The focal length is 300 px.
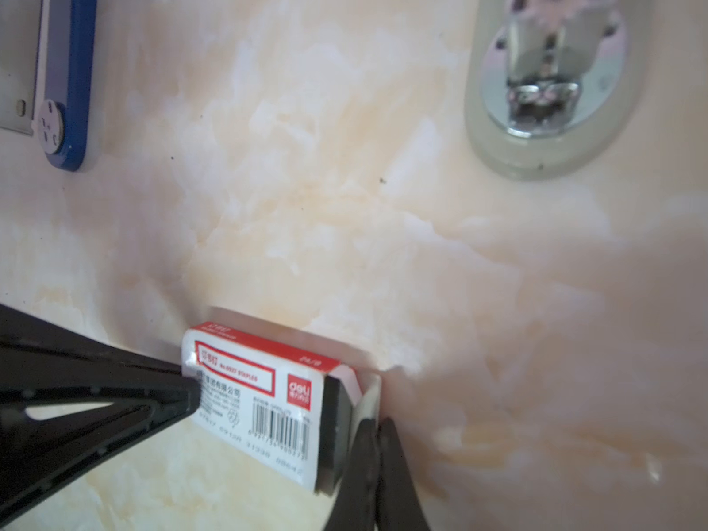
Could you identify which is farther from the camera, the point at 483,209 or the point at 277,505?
the point at 277,505

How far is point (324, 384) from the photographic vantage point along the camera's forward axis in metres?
0.095

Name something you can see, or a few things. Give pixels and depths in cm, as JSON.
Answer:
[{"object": "blue stapler", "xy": [76, 69], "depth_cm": 17.5}]

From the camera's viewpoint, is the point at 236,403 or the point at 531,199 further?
the point at 236,403

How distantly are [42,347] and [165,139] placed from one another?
93mm

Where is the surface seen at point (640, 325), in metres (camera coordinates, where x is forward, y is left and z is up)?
(0.064, -0.067, -0.013)

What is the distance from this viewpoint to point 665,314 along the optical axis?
6.2cm

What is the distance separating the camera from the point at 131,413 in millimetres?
122

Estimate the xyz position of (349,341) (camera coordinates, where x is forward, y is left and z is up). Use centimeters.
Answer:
(10.3, 0.1, -2.5)

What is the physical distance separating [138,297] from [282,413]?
0.112 meters

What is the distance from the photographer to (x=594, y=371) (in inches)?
2.71

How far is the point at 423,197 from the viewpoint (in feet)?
0.290

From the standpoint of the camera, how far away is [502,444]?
80 mm

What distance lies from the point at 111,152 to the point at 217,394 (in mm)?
141

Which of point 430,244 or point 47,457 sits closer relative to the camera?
point 430,244

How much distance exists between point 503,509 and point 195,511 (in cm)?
14.5

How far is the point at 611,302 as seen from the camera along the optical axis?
0.067 m

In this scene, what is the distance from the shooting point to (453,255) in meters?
0.085
